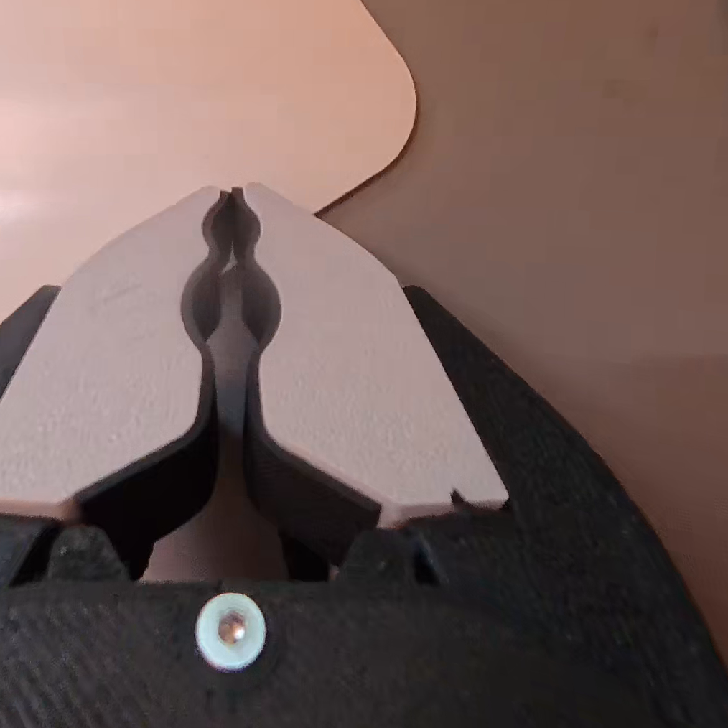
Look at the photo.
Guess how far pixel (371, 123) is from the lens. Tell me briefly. Roughly 144 mm from the viewpoint.
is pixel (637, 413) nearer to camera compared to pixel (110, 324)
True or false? False
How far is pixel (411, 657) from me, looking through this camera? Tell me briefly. Maybe 57 mm.
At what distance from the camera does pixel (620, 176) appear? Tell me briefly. Approximately 157 mm.
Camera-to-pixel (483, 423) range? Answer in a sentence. The camera is 82 mm from pixel (483, 423).
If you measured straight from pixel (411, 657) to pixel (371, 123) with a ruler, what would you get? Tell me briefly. Looks like 122 mm.
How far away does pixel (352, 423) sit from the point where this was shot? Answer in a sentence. I'd estimate 78 mm.
